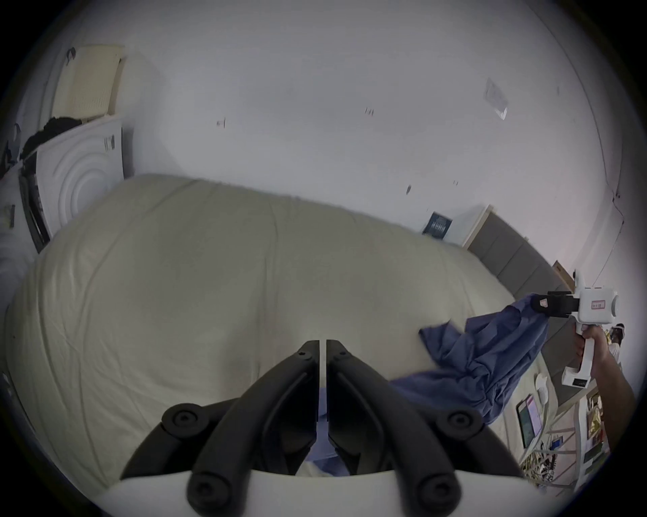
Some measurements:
Tell me the distance from the viewpoint to the spot at (304, 270).
Options: 0.14 m | 0.26 m | 0.46 m
0.46 m
Tell me the distance from the viewpoint to the spot at (349, 168).
Options: 0.83 m | 0.49 m
0.83 m
Tell me the distance from the viewpoint to the spot at (239, 305).
Options: 0.33 m | 0.60 m
0.33 m
Tell me the distance from the viewpoint to the spot at (366, 390).
Options: 0.13 m | 0.06 m
0.06 m
